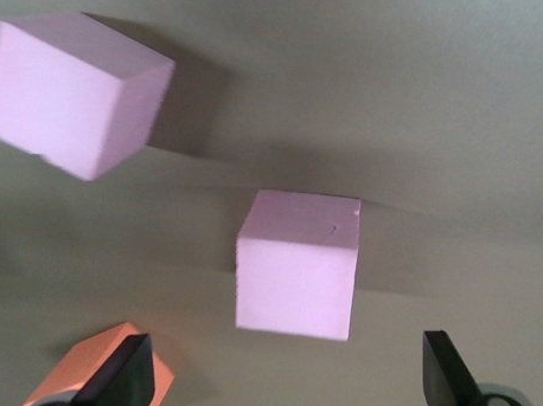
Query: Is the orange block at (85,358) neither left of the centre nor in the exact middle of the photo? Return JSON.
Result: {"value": "no"}
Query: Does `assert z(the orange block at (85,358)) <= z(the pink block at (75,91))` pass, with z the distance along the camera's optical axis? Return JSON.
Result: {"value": "no"}
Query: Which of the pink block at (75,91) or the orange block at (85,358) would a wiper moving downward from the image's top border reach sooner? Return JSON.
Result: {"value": "the pink block"}
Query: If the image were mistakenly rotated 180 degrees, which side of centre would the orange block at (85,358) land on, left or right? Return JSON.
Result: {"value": "right"}
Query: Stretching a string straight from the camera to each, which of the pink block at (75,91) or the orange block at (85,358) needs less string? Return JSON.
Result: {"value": "the pink block"}
